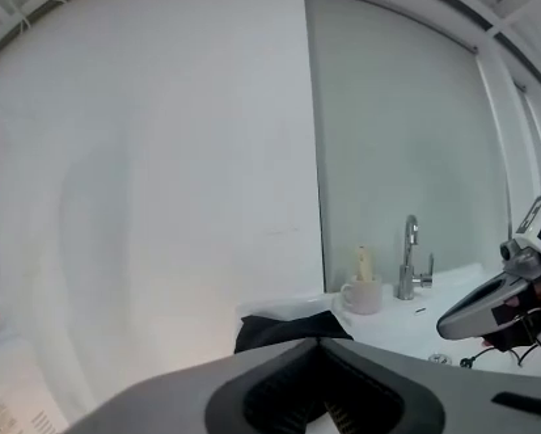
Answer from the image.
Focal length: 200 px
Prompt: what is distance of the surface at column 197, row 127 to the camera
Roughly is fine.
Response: Approx. 22 in

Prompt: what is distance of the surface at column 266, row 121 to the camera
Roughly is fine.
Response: Approx. 23 in

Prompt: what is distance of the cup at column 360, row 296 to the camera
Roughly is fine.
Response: Approx. 17 in

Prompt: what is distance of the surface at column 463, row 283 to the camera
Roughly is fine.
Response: Approx. 19 in

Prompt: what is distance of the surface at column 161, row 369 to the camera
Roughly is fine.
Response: Approx. 19 in

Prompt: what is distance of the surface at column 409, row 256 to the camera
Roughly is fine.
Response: Approx. 19 in

